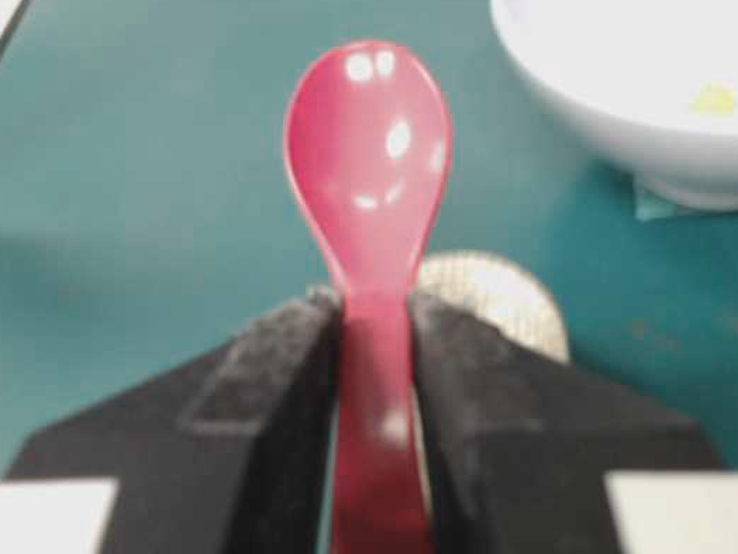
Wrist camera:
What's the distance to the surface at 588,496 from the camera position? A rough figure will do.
3 in
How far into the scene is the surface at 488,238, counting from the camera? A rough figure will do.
12 in
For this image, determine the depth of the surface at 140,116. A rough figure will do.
16 in
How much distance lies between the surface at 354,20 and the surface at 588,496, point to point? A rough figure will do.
15 in
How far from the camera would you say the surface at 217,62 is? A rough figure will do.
16 in
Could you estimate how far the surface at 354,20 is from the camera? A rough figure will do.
17 in
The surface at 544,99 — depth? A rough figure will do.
11 in
